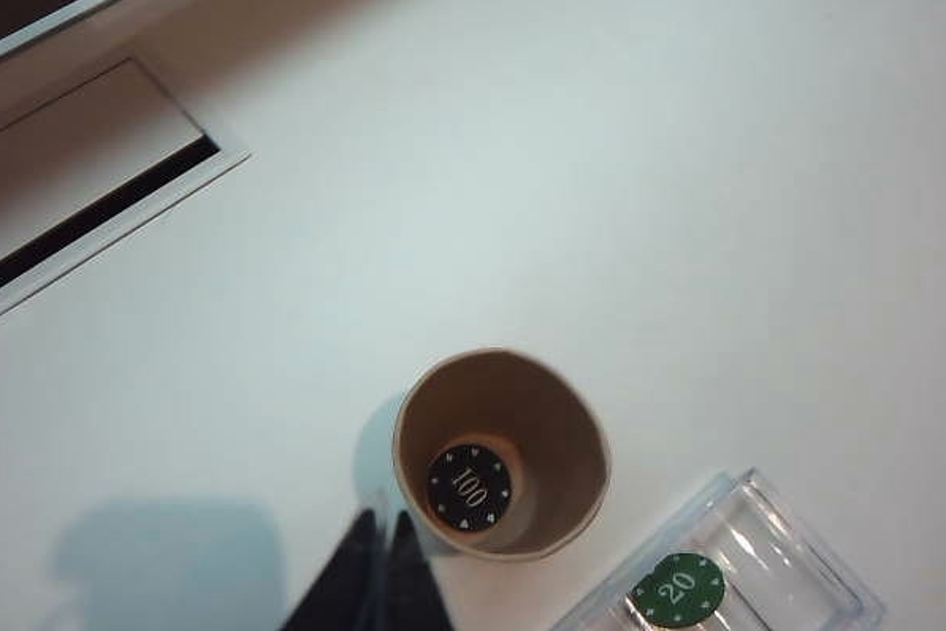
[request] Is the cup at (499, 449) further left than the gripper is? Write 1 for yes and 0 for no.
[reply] 0
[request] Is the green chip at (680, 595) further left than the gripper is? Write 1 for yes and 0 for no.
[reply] 0
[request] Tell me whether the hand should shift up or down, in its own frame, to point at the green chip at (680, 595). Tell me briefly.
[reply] Go down.
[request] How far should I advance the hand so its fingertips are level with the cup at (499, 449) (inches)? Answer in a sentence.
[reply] Projected onto the approach axis, the distance from the fingertips to the cup at (499, 449) comes to 7.1 inches.
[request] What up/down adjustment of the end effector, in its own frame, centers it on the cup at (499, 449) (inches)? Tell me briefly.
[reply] Move 6.3 inches down.
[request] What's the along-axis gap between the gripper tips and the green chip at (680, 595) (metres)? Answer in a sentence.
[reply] Projected onto the approach axis, the distance from the fingertips to the green chip at (680, 595) comes to 0.129 metres.
